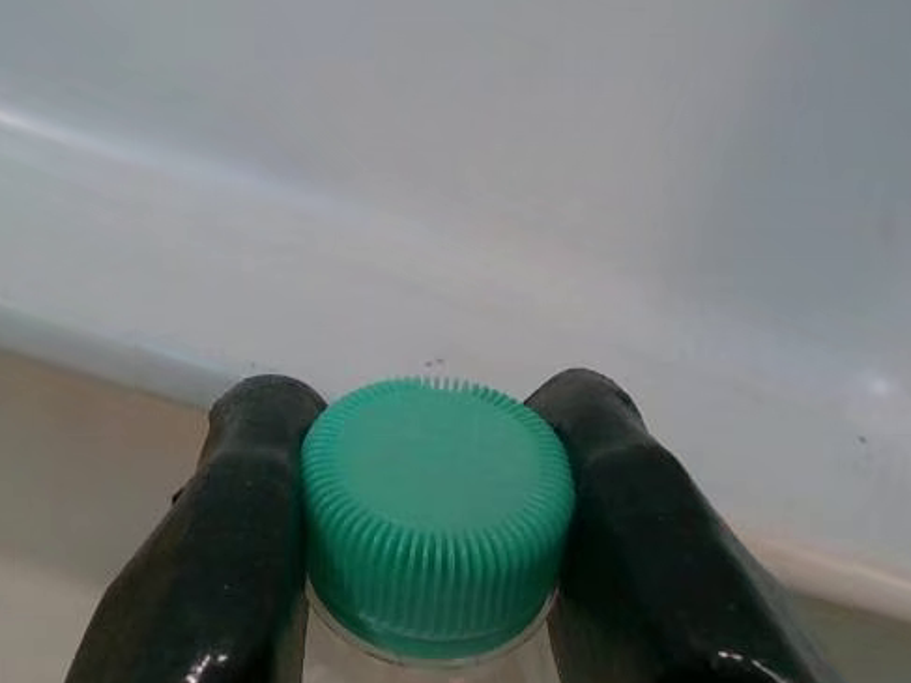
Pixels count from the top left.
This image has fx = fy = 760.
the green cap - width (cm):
2.7
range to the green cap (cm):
7.7
